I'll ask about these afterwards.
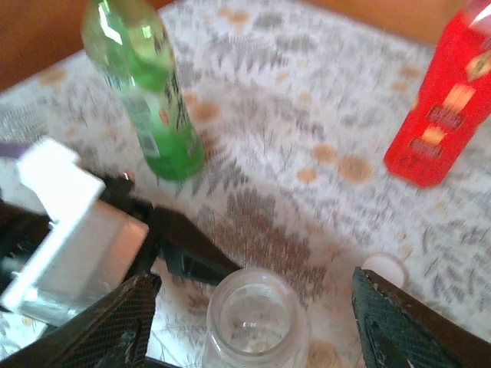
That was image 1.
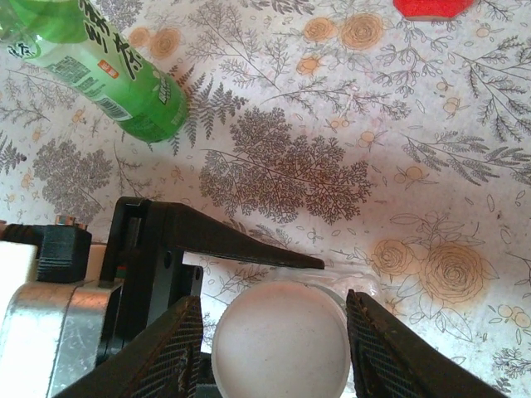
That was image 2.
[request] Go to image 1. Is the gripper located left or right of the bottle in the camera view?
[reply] Left
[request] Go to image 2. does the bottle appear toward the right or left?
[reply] Left
